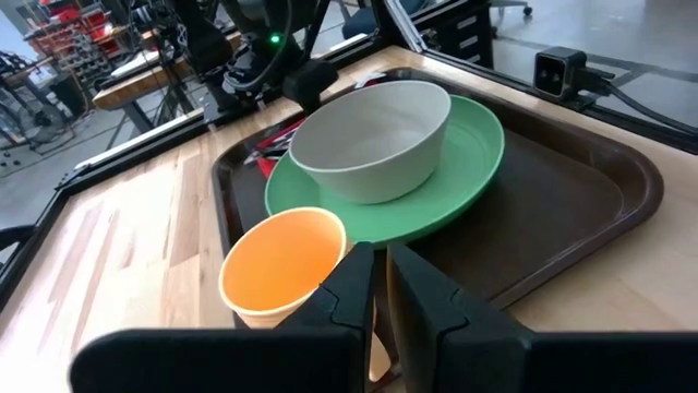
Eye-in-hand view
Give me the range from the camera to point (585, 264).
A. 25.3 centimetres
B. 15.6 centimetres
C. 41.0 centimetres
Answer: A
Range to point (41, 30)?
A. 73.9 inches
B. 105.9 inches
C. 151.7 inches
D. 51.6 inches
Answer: C
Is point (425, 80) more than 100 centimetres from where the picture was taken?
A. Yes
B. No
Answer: B
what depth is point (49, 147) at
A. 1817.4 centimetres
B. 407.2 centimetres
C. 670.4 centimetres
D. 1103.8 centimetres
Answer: B
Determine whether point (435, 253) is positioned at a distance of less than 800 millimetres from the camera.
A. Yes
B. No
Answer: A
